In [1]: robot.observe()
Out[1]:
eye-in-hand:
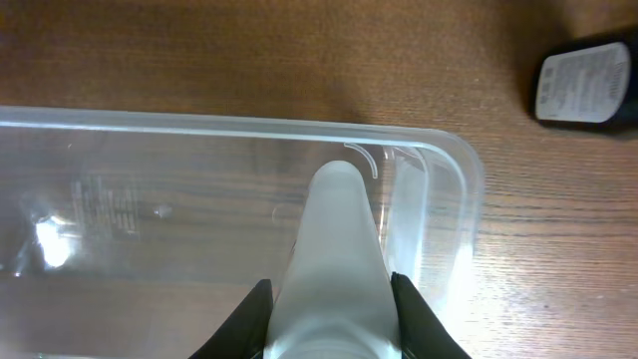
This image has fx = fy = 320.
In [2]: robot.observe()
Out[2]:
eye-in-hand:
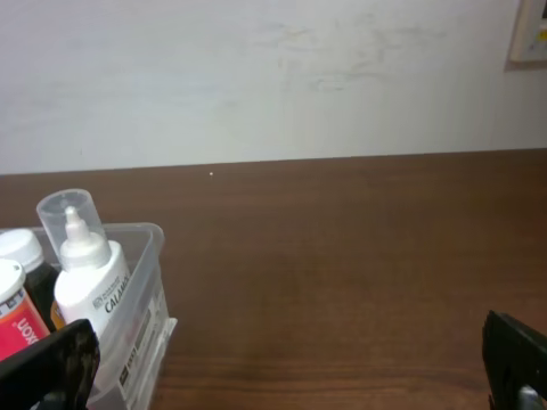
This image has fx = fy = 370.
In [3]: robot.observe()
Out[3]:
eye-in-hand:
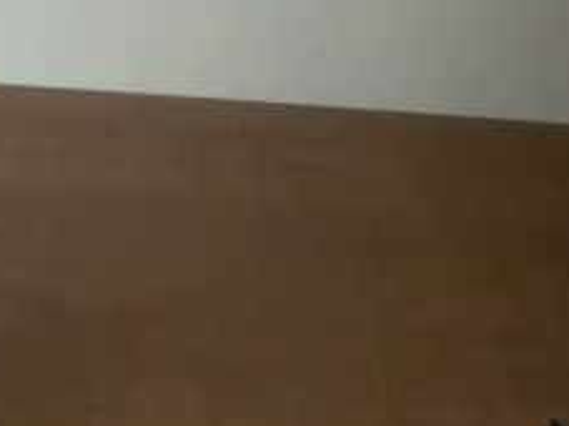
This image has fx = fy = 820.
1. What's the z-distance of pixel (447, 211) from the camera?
It's 53.9 centimetres away.
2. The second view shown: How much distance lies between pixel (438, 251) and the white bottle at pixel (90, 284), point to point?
Around 33.1 centimetres, point to point.
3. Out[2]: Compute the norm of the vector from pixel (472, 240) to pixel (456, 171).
approx 18.5 centimetres
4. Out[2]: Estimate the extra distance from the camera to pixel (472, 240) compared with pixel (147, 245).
My estimate is 13.8 centimetres.
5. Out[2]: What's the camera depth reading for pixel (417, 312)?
Approximately 31.9 centimetres.
